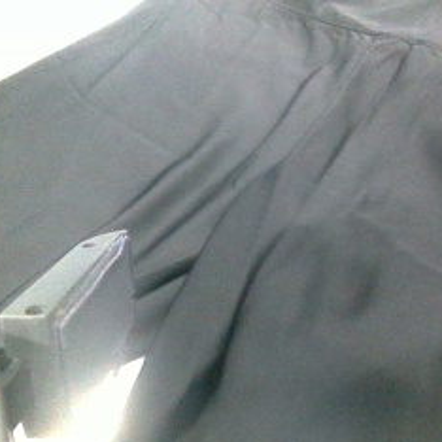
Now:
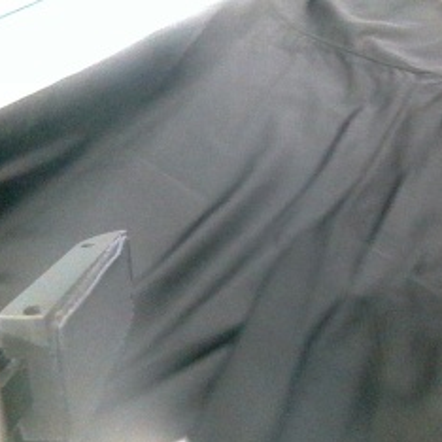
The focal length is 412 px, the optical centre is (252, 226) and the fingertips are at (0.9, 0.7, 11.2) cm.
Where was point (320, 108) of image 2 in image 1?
[282, 70]
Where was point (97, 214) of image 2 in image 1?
[68, 168]
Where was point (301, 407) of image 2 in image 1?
[247, 320]
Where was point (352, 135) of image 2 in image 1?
[309, 92]
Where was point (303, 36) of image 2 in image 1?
[268, 4]
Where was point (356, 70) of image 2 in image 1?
[316, 35]
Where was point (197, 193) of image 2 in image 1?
[162, 148]
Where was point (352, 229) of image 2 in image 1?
[301, 170]
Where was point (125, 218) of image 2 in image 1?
[95, 171]
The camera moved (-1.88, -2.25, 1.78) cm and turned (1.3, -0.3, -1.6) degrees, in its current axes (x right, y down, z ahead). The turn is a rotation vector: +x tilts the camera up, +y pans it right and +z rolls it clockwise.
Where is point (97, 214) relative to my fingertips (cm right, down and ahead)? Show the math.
Match in image 1: (68, 168)
Lens distortion: small
With the camera's turn undone = (68, 168) rotated by (-1.3, 0.3, 1.6) degrees = (73, 173)
Disparity in y = 173 - 214 = -41 px
Pixels from centre = 173 - 226 = -53 px
Depth = (focal length · move down - pixels from centre · move ahead) / disparity = (412 · (-2.25) - (-53) · 1.78) / (-41) = (-927 - (-94.34)) / (-41) = -832.66 / (-41) = 20.3 cm
Right of the camera = (x - centre x) · depth / focal length = (97 - 252) · 20.3 / 412 = -7.6 cm
Down from the camera = (y - centre y) · depth / focal length = (214 - 226) · 20.3 / 412 = -0.6 cm
Offset = (right, down, depth) - fingertips = (-7.6, -0.6, 20.3) - (0.9, 0.7, 11.2) = (-8.5, -1.3, 9.1) cm
Between the fingers? no
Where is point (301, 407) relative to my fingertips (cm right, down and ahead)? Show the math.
Match in image 1: (247, 320)
Lens distortion: small
With the camera's turn undone = (247, 320) rotated by (-1.3, 0.3, 1.6) degrees = (246, 330)
Disparity in y = 330 - 407 = -77 px
Pixels from centre = 330 - 226 = 104 px
Depth = (focal length · move down - pixels from centre · move ahead) / disparity = (412 · (-2.25) - 104 · 1.78) / (-77) = (-927 - 185.12) / (-77) = -1112.12 / (-77) = 14.4 cm
Right of the camera = (x - centre x) · depth / focal length = (301 - 252) · 14.4 / 412 = 1.7 cm
Down from the camera = (y - centre y) · depth / focal length = (407 - 226) · 14.4 / 412 = 6.3 cm
Offset = (right, down, depth) - fingertips = (1.7, 6.3, 14.4) - (0.9, 0.7, 11.2) = (0.8, 5.6, 3.2) cm
Between the fingers? no
